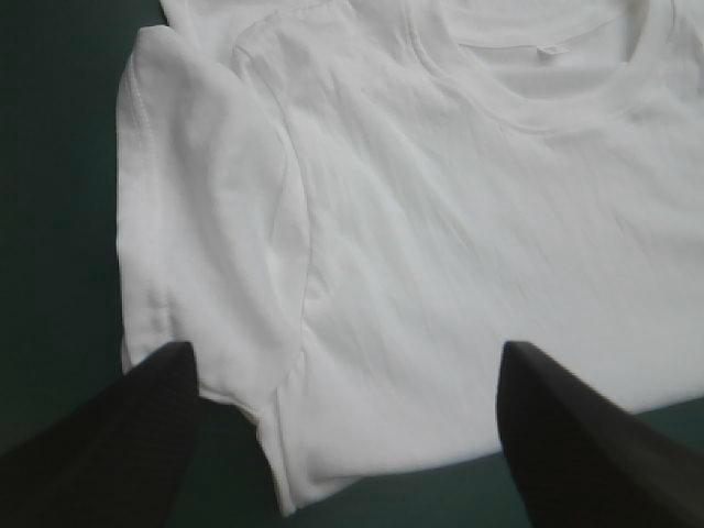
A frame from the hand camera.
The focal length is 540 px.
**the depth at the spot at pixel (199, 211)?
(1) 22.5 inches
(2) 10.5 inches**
(2)

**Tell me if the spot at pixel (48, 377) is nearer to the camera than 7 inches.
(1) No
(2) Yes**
(1)

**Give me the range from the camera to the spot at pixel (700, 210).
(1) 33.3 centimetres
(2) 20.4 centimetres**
(1)

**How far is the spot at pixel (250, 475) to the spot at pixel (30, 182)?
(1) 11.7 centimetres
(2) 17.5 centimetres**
(2)

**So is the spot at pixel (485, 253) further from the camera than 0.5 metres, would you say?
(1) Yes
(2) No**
(2)

